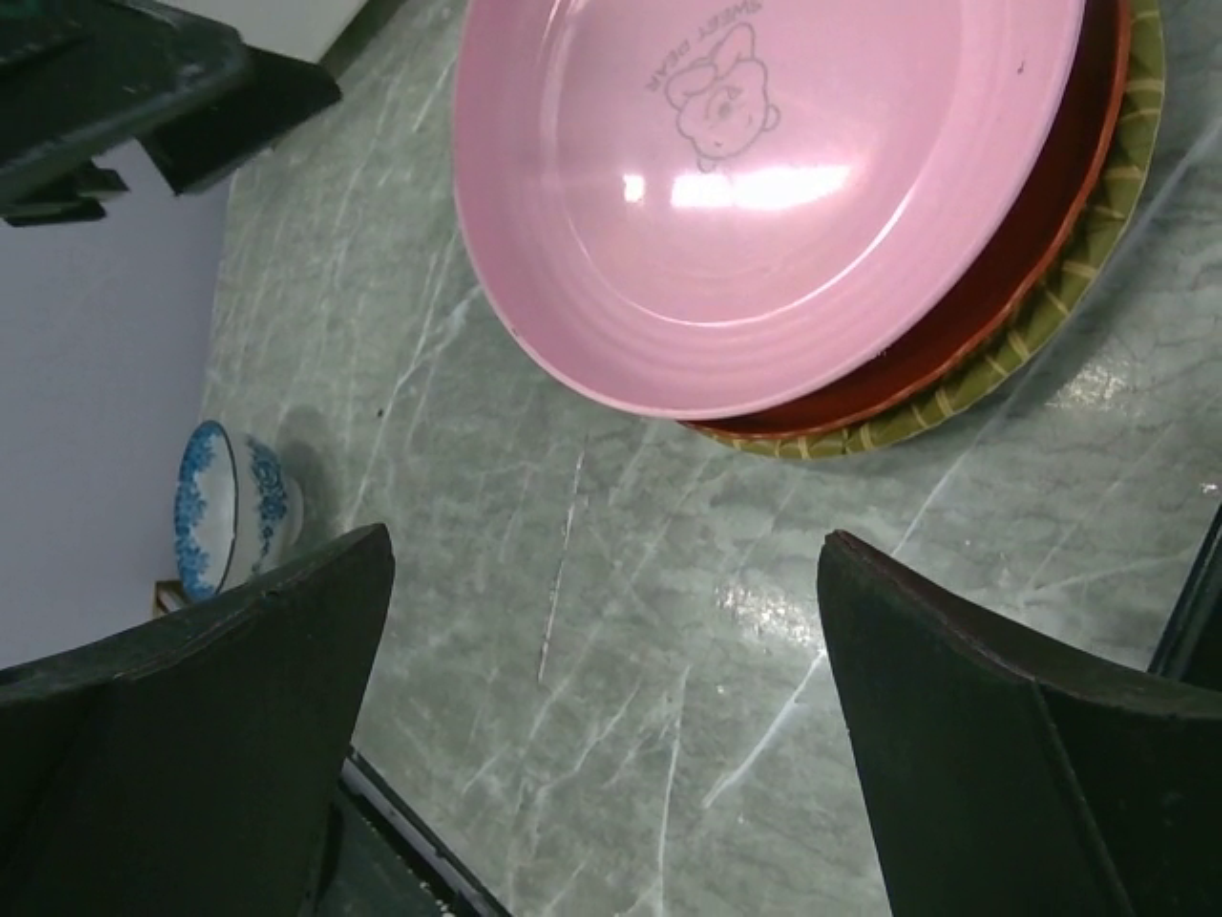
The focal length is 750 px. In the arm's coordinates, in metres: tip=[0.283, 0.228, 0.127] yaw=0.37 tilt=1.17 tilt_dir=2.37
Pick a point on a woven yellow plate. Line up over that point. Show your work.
Woven yellow plate: pixel (898, 436)
Where the gripper would land: (877, 546)
Gap right in the picture ~ 0.019 m
Gap up in the picture ~ 0.030 m
Picture right, in the arm's axes = (cos(yaw), sin(yaw)) = (cos(0.37), sin(0.37)) = (0.932, 0.362)
Picture up, in the arm's axes = (-sin(yaw), cos(yaw)) = (-0.362, 0.932)
Move = gap right * picture right + gap up * picture up = 0.019 * (0.932, 0.362) + 0.030 * (-0.362, 0.932) = (0.007, 0.035) m
Target = tip + move = (0.283, 0.228) + (0.007, 0.035) = (0.290, 0.263) m
Length of the move = sqrt(0.007**2 + 0.035**2) = 0.036 m
Lined up before moving (within 0.02 m)? 0.036 >= 0.02, so no
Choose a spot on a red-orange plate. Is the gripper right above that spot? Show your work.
Red-orange plate: pixel (965, 344)
Where the gripper would land: (877, 546)
Gap right in the picture ~ 0.045 m
Gap up in the picture ~ 0.048 m
Picture right, in the arm's axes = (cos(yaw), sin(yaw)) = (cos(0.37), sin(0.37)) = (0.932, 0.362)
Picture up, in the arm's axes = (-sin(yaw), cos(yaw)) = (-0.362, 0.932)
Move = gap right * picture right + gap up * picture up = 0.045 * (0.932, 0.362) + 0.048 * (-0.362, 0.932) = (0.025, 0.061) m
Target = tip + move = (0.283, 0.228) + (0.025, 0.061) = (0.308, 0.289) m
Length of the move = sqrt(0.025**2 + 0.061**2) = 0.066 m
Lined up (within 0.02 m)? 0.066 >= 0.02, so no
